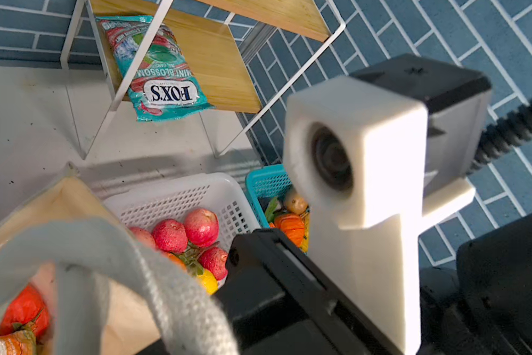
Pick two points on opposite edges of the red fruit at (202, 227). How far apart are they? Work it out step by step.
True size ~ 6.0 cm
Edges: (197, 209), (207, 245)
Size in pixels = sqrt((207 - 197)**2 + (245 - 209)**2) = 37 px
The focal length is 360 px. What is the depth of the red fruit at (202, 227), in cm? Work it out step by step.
Distance = focal length * true size / size in pixels = 360 * 6.0 / 37 = 58.4 cm
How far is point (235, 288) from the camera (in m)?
0.131
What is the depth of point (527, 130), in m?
0.106
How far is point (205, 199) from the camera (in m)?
0.617
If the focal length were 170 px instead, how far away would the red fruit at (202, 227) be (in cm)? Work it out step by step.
Distance = focal length * true size / size in pixels = 170 * 6.0 / 37 = 27.6 cm
